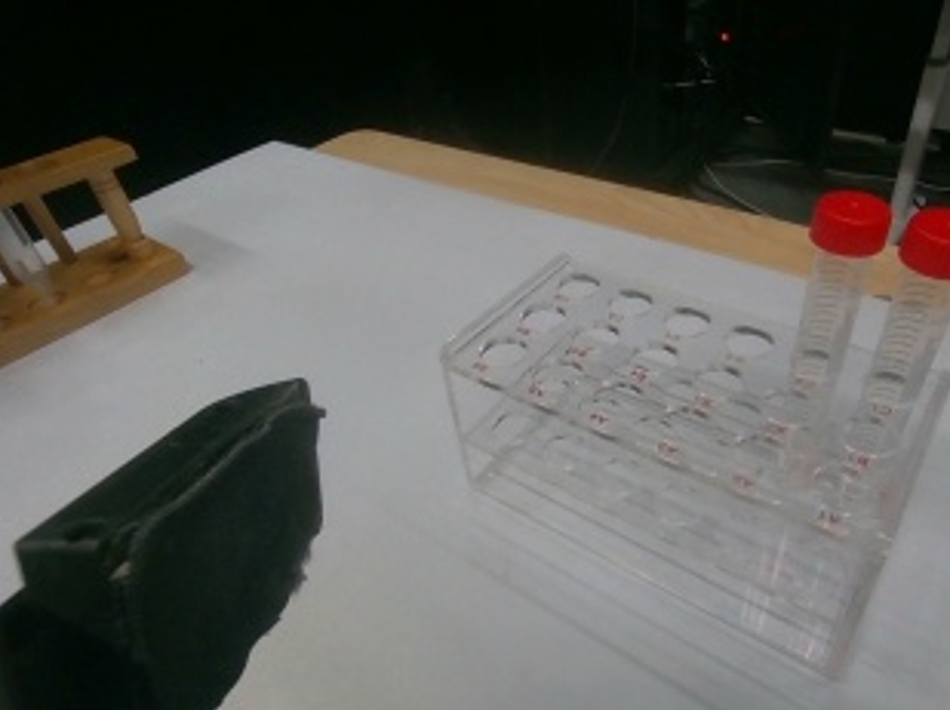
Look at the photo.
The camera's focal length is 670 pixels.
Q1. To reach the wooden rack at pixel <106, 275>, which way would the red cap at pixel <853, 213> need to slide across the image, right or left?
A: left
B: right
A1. A

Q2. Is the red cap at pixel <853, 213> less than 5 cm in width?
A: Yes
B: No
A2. A

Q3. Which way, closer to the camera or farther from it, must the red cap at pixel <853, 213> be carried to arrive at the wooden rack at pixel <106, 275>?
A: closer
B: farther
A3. B

